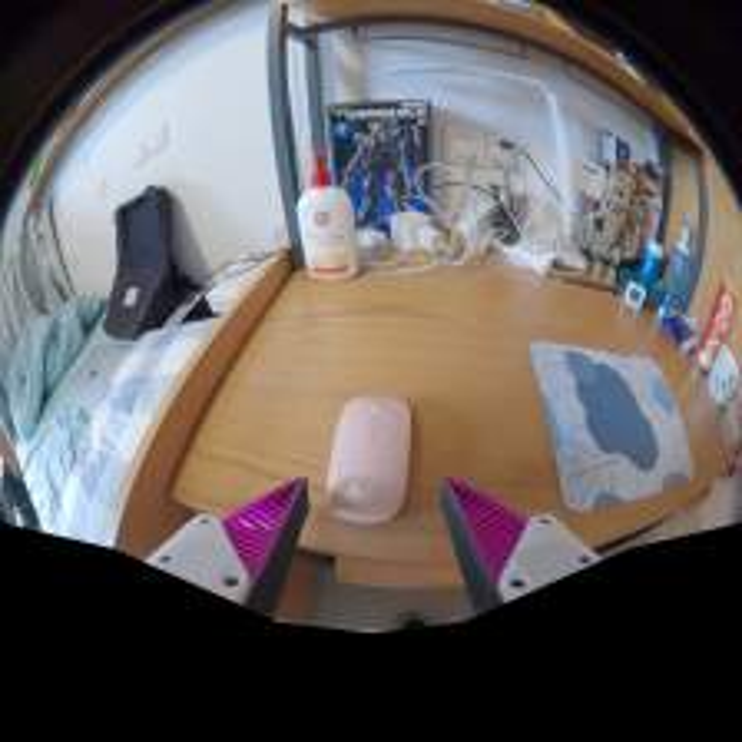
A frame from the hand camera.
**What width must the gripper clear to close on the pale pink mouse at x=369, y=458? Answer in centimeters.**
My estimate is 5.8 centimeters.

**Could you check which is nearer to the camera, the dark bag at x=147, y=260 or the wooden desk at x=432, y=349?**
The wooden desk is in front.

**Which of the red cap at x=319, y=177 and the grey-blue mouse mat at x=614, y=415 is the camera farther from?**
My answer is the red cap.

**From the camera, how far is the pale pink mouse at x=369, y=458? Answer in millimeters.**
The depth is 210 millimeters.

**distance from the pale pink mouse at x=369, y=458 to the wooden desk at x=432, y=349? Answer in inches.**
Straight line: 6.3 inches.

